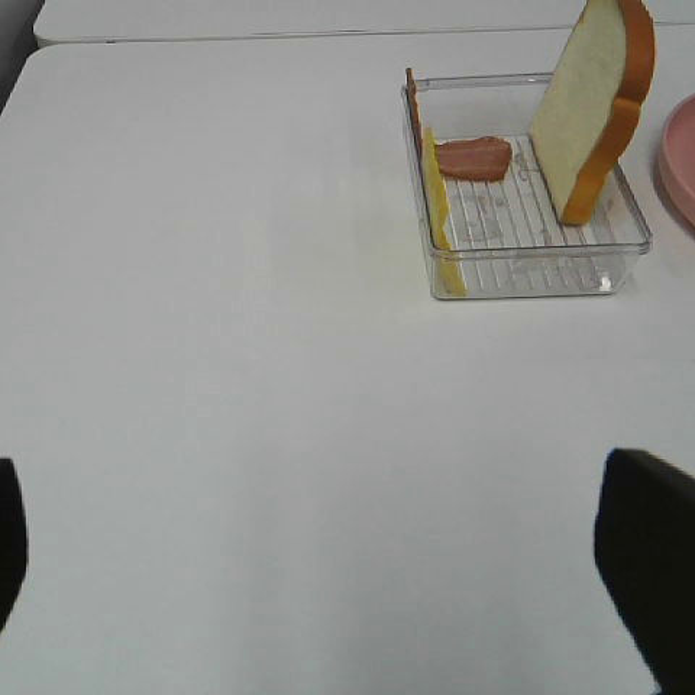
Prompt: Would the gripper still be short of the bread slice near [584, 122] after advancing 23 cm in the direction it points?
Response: yes

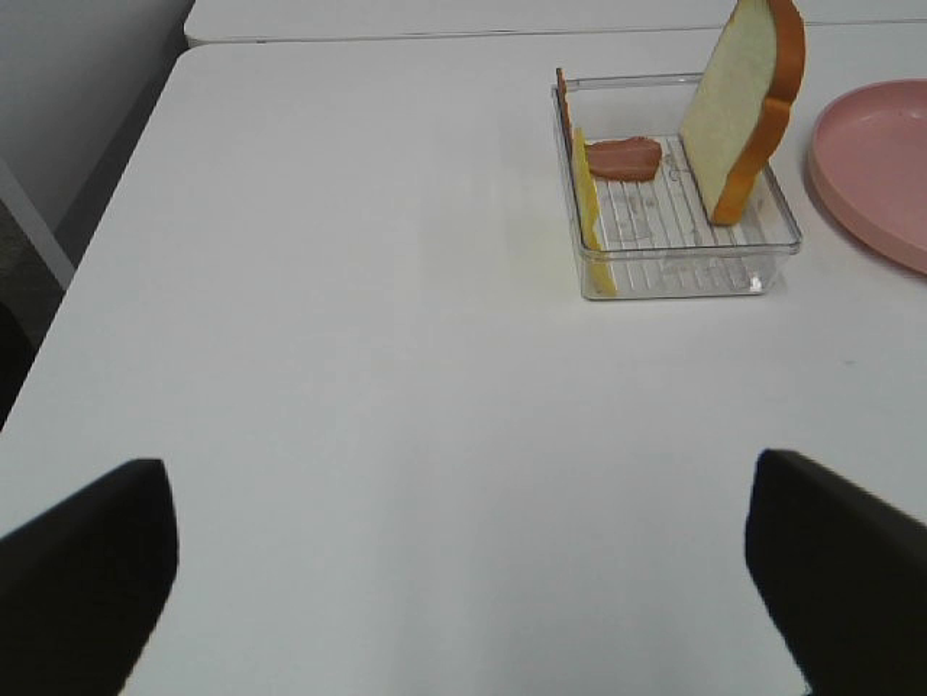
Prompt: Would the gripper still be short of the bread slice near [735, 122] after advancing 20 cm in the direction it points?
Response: yes

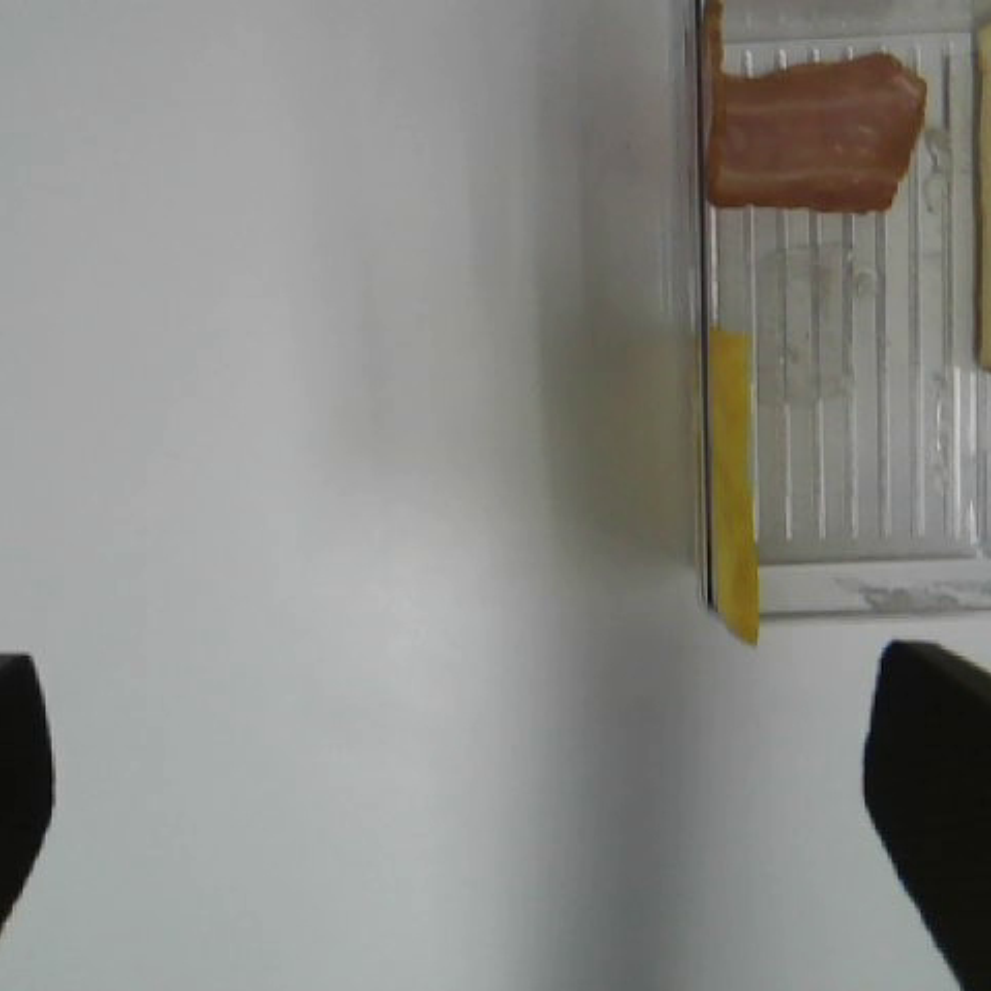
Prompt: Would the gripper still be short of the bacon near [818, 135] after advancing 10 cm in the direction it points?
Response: yes

